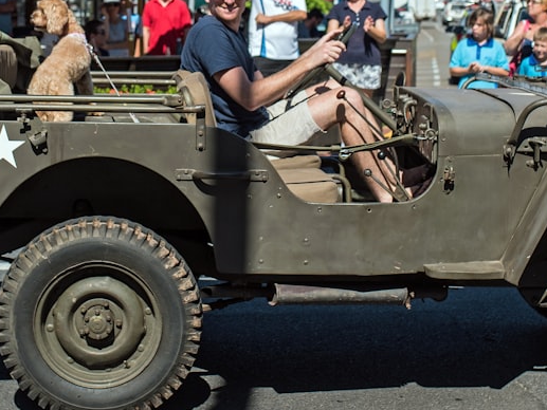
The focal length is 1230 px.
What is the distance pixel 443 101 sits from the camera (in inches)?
201

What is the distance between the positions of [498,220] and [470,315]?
71.3 inches

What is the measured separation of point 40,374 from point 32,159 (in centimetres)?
84

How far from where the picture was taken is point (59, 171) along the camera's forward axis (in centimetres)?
505

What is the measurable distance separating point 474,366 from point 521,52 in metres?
4.96

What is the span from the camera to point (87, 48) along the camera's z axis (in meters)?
6.26

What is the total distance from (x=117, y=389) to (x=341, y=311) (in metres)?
2.04

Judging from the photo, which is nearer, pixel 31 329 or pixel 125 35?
pixel 31 329

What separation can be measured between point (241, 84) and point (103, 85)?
3838 millimetres

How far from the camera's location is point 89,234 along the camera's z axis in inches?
191

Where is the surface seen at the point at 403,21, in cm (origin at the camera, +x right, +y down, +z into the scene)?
(544, -769, 5129)

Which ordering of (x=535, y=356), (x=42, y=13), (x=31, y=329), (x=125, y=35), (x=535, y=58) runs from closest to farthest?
(x=31, y=329) → (x=535, y=356) → (x=42, y=13) → (x=535, y=58) → (x=125, y=35)

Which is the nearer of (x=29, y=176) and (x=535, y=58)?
(x=29, y=176)

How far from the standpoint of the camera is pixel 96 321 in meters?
4.86

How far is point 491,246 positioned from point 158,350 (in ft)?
4.52

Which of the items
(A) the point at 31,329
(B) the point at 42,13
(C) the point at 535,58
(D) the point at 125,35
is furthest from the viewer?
(D) the point at 125,35

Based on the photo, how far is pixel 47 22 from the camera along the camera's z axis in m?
7.16

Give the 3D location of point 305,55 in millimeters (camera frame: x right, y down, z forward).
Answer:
(141, -663, 5459)

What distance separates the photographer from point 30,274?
15.8 feet

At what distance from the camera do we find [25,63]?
623cm

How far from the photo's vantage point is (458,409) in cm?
507

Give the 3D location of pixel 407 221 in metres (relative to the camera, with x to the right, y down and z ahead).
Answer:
(0.53, 0.07, 4.85)

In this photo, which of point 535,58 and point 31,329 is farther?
point 535,58
